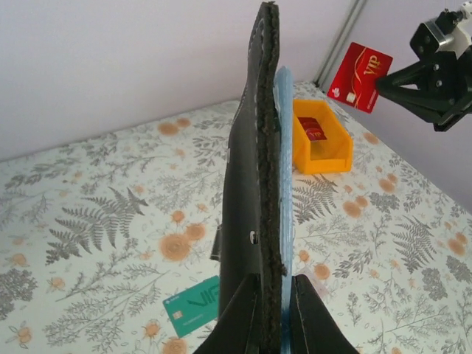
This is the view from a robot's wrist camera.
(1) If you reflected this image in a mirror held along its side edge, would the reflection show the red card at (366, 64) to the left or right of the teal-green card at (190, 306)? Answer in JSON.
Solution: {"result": "left"}
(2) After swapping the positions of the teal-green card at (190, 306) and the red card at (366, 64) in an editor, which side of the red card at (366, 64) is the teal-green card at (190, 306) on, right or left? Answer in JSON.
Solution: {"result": "right"}
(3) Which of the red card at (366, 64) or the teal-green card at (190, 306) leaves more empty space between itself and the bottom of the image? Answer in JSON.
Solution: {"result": "the red card"}
